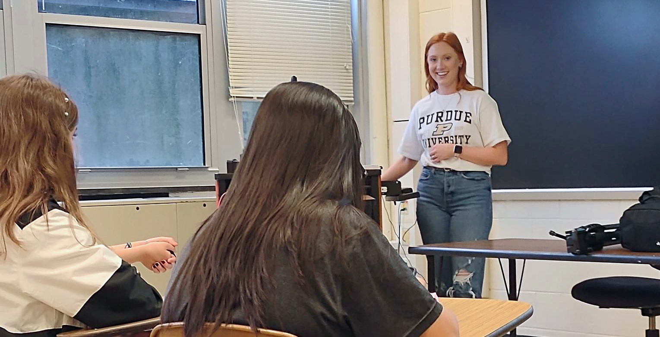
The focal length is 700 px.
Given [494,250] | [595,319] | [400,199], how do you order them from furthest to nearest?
[595,319]
[400,199]
[494,250]

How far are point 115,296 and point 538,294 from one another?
263 centimetres

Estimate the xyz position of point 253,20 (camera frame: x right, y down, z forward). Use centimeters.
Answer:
(-39, -76, 358)

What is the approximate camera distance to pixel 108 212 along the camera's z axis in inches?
117

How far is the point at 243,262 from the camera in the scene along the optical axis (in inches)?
44.2

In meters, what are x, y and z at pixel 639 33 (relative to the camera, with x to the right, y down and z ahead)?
(1.44, -0.63, 3.25)

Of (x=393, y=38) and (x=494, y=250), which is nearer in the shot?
(x=494, y=250)

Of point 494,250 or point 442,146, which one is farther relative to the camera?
point 442,146

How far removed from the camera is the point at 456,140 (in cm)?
310

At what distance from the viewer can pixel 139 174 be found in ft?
11.0

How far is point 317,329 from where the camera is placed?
110 centimetres

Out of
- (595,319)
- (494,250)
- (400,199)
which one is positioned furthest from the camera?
(595,319)

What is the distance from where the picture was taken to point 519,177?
11.8 ft

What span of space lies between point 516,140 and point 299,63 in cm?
120

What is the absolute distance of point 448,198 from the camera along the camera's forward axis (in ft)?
10.1

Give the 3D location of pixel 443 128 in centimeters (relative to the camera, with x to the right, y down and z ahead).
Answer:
(51, -18, 314)

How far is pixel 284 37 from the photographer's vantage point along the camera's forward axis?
365cm

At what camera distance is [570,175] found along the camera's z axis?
3.45 m

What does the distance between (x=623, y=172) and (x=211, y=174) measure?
1993 millimetres

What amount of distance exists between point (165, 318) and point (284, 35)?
103 inches

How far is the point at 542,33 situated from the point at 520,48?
0.43 feet

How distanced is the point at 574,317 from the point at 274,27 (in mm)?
2112
